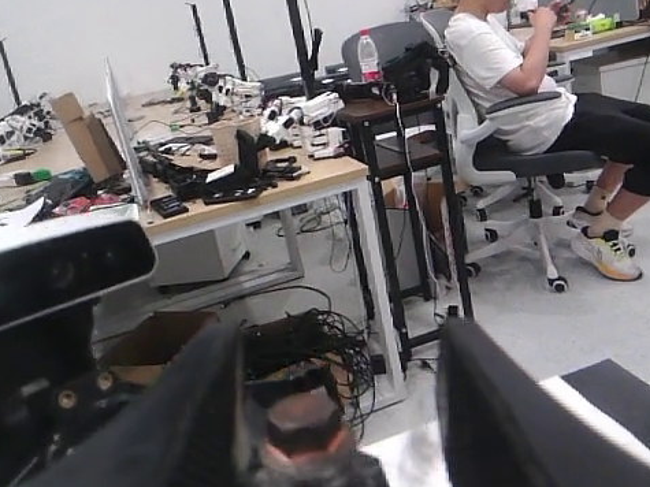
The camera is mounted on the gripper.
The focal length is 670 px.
Relative to the camera, the spot at (288,256) sits at a depth of 307 cm.
Measured from the camera, the spot at (63,400) sits behind the spot at (190,453) by 12 cm.
Measured from the camera, the spot at (587,344) is 209 cm away.
Judging by eye, the spot at (442,289) is 254 cm from the camera.
From where the picture was taken, the spot at (643,147) is about 226 cm away.
The camera depth at the spot at (196,196) is 179 cm.
Straight-line distance, the spot at (63,400) to the spot at (196,196): 161 cm.
